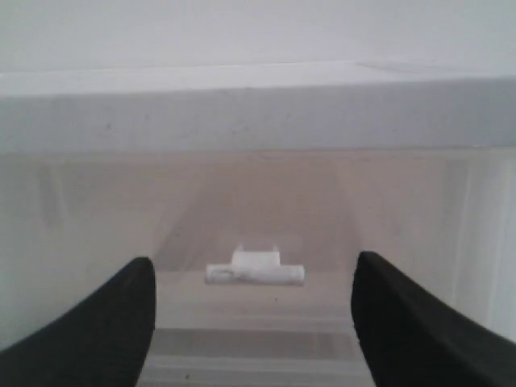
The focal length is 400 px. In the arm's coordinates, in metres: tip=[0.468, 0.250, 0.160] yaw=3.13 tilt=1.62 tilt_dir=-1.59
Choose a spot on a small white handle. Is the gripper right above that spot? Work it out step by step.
Small white handle: at (255, 272)
Going straight down, the gripper lands at: (255, 282)
Offset right in the picture ≈ 0.000 m
Offset up in the picture ≈ 0.002 m
Picture right, in the arm's axes = (cos(yaw), sin(yaw)) = (cos(3.13), sin(3.13)) = (-1.000, 0.012)
Picture up, in the arm's axes = (-sin(yaw), cos(yaw)) = (-0.012, -1.000)
Move = offset right × picture right + offset up × picture up = 0.000 × (-1.000, 0.012) + 0.002 × (-0.012, -1.000) = (0.000, -0.002) m
New position = tip + move = (0.468, 0.250) + (0.000, -0.002) = (0.468, 0.248) m
Length of the move = √(0.000² + (-0.002)²) = 0.002 m
Lined up (within 0.02 m)? 0.002 < 0.02, so yes
